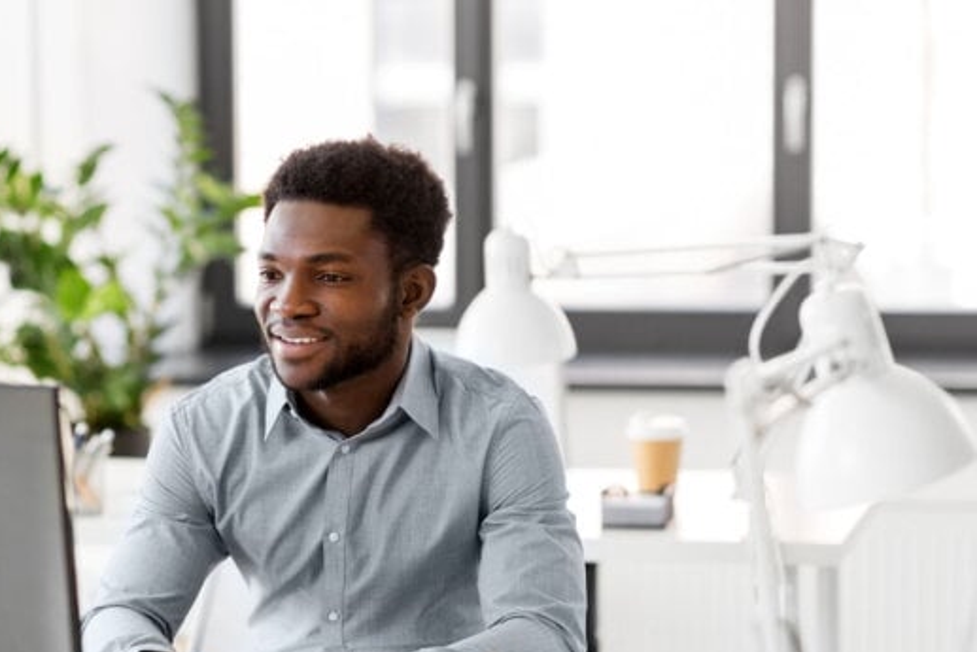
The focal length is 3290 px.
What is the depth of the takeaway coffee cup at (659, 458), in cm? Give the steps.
Edges: (656, 413), (656, 494)
True size ≈ 12.9 cm
Size in the image = 494 - 413 = 81 px
Depth = focal length × true size / size in the image = 3290 × 12.9 / 81 = 524.0 cm
